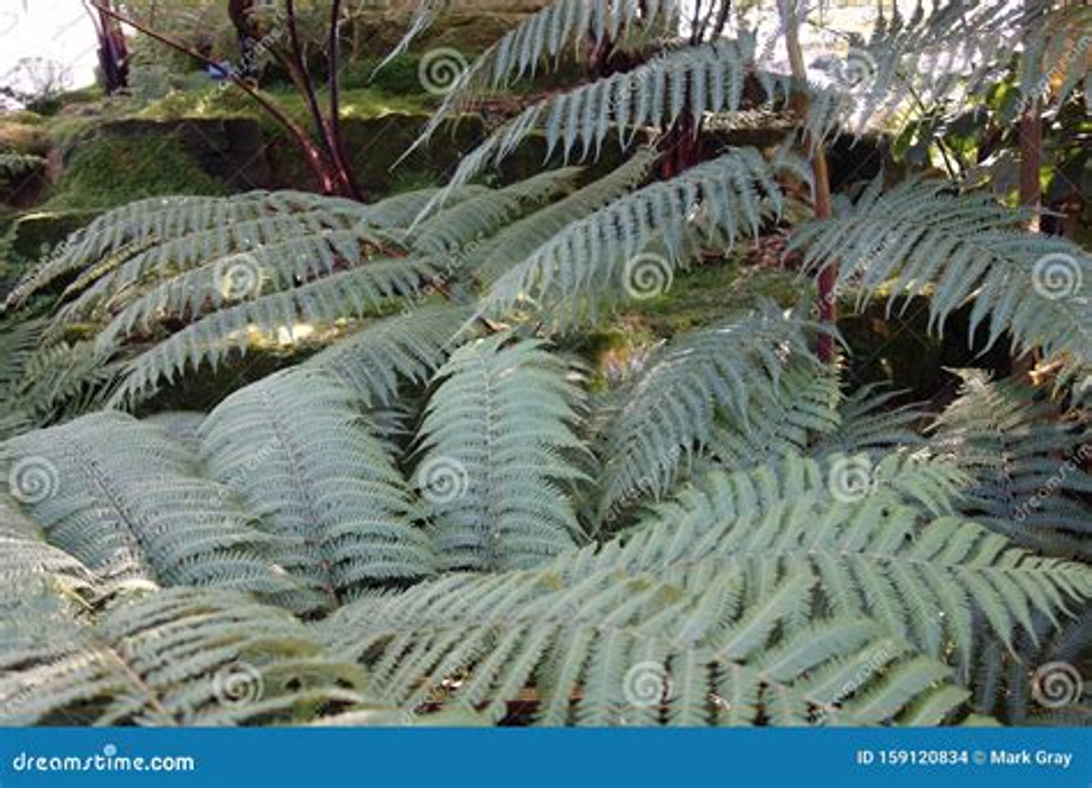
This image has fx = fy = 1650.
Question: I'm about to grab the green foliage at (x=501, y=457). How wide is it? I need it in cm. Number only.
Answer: 28.7

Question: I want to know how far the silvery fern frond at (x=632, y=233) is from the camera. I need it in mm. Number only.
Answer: 3265

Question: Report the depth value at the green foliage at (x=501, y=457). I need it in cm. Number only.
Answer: 314.8

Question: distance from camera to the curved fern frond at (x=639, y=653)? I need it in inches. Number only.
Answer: 96.1

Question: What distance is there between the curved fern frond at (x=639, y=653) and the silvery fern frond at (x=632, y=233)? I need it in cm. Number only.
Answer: 108.2

